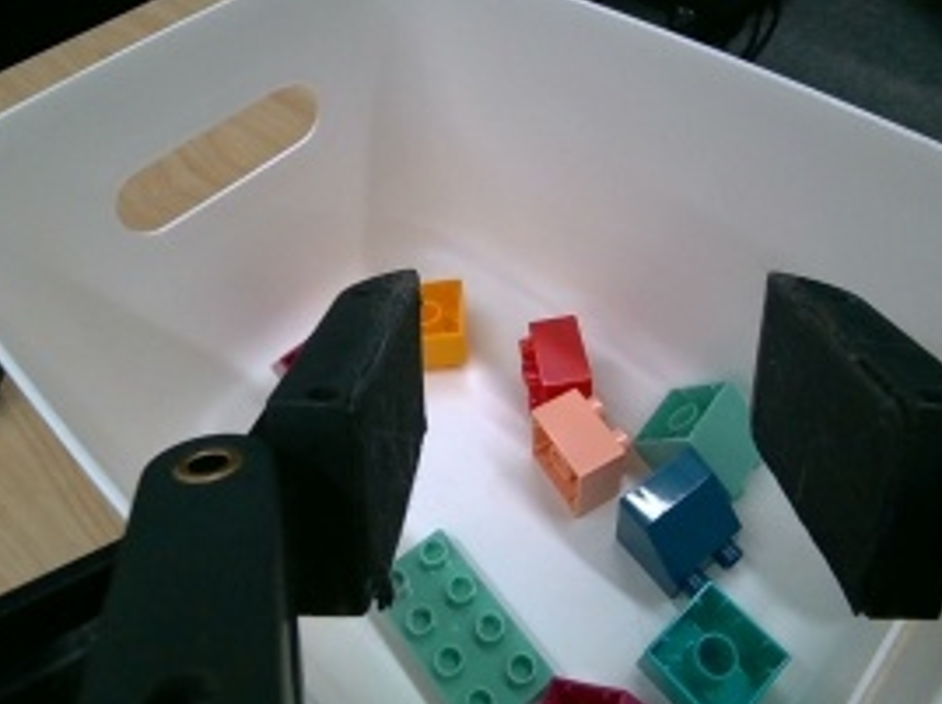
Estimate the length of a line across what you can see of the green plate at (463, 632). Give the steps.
Actual size ≈ 3.0 cm
Edges: (422, 666), (500, 606)
Size in the image = sqrt((500 - 422)^2 + (666 - 606)^2) = 98 px
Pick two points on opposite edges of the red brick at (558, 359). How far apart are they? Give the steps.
Actual size ≈ 2.5 cm
Edges: (524, 366), (586, 354)
Size in the image = sqrt((586 - 524)^2 + (366 - 354)^2) = 63 px
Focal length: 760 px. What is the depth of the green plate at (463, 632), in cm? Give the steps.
Distance = focal length * actual size / size in the image = 760 * 3.0 / 98 = 23.3 cm
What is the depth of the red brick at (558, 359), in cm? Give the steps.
Distance = focal length * actual size / size in the image = 760 * 2.5 / 63 = 30.2 cm
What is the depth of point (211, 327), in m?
0.30
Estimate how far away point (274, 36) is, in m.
0.27
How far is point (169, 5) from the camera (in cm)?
55.3
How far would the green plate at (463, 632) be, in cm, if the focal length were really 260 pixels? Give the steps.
Distance = focal length * actual size / size in the image = 260 * 3.0 / 98 = 8.0 cm
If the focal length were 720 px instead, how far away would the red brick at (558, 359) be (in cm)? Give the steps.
Distance = focal length * actual size / size in the image = 720 * 2.5 / 63 = 28.6 cm
